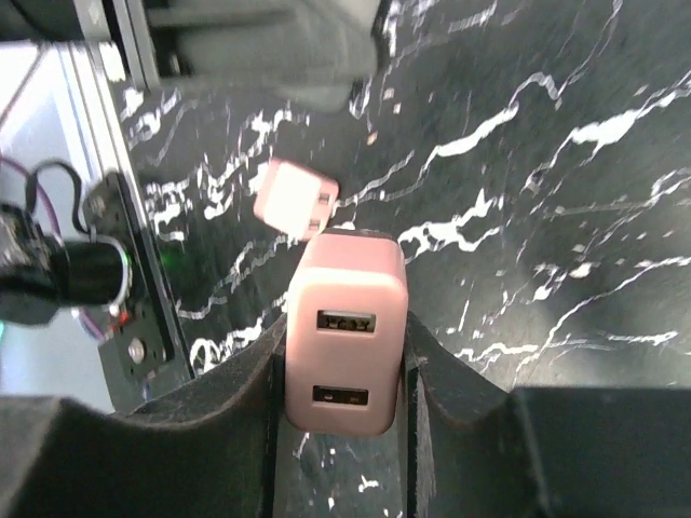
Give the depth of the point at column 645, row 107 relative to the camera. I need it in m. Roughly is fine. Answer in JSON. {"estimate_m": 0.21}
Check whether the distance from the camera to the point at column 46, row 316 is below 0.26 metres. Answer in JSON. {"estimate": false}
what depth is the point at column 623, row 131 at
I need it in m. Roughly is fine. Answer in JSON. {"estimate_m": 0.21}
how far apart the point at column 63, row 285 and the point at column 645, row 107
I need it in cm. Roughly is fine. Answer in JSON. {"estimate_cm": 42}
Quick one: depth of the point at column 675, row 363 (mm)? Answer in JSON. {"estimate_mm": 199}
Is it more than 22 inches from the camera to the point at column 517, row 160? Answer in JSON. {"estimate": false}
